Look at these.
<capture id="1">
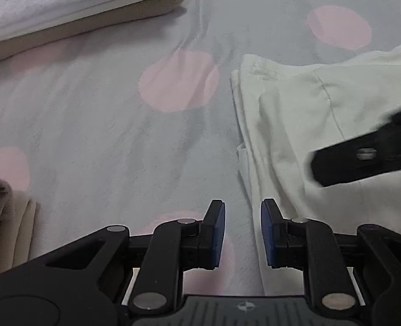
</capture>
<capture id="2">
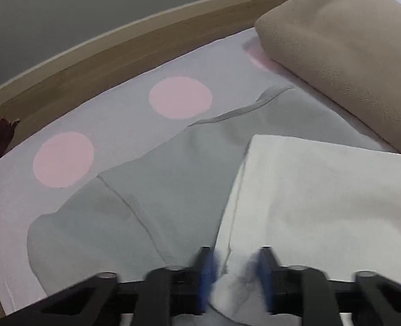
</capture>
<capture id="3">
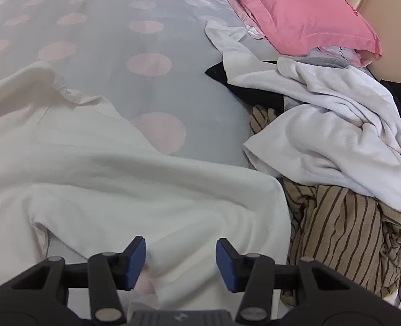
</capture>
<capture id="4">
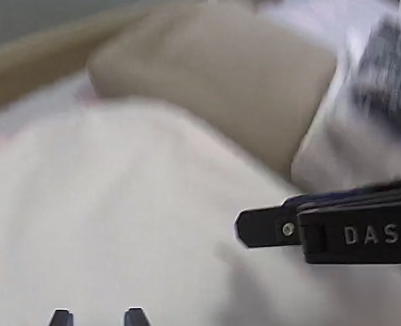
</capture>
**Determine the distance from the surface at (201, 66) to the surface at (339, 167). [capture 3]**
0.284 meters

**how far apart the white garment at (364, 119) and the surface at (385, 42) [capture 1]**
0.159 meters

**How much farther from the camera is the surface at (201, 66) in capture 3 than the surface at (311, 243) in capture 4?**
0.240 meters

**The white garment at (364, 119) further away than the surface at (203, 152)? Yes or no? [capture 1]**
no

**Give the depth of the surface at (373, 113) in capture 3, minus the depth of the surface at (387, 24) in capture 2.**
-0.117 meters

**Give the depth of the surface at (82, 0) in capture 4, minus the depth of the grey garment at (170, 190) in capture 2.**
1.335 meters

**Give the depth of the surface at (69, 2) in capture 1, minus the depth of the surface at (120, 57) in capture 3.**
-0.132 meters

